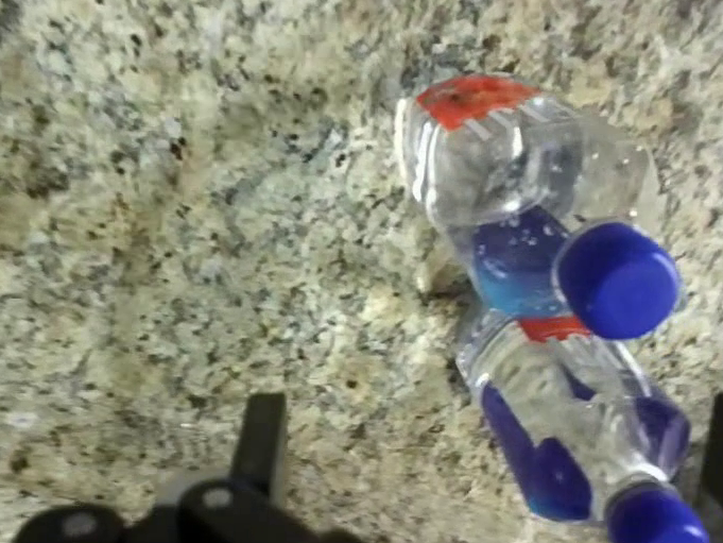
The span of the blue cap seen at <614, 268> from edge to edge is 0.035 m.
